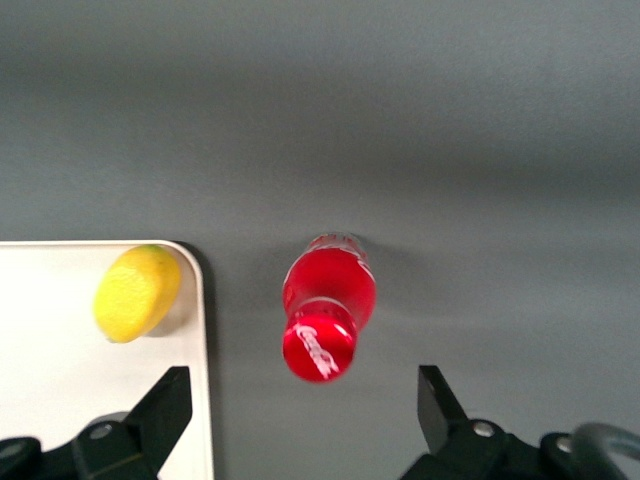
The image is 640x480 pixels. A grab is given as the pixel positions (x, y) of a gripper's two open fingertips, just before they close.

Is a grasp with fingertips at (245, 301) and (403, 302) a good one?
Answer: Yes

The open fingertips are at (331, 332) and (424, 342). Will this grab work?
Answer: No

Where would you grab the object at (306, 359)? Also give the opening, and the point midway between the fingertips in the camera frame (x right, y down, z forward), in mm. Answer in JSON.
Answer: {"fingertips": [[265, 312], [381, 325]], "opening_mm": 47, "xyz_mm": [0, 32, 154]}

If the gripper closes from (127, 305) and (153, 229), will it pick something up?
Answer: No

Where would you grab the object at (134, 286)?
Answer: [[139, 344], [147, 237]]

